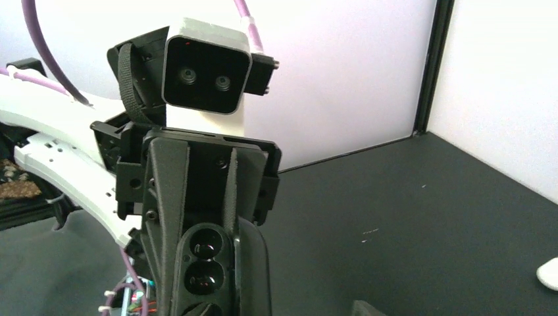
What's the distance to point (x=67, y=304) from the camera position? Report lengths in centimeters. 47.9 cm, roughly.
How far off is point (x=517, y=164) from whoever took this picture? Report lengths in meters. About 0.644 m.
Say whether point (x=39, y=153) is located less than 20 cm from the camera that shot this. no
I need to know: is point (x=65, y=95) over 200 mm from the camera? yes
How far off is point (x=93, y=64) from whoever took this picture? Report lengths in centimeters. 56.4 cm or so.
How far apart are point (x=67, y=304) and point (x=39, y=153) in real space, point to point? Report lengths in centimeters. Just about 27.7 cm.
